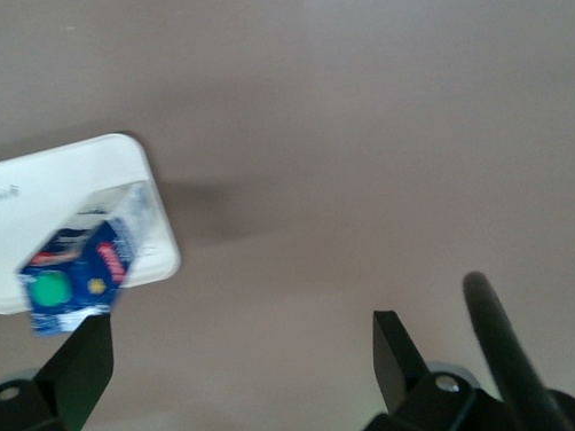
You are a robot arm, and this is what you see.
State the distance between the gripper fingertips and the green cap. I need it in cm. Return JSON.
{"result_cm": 32.0}
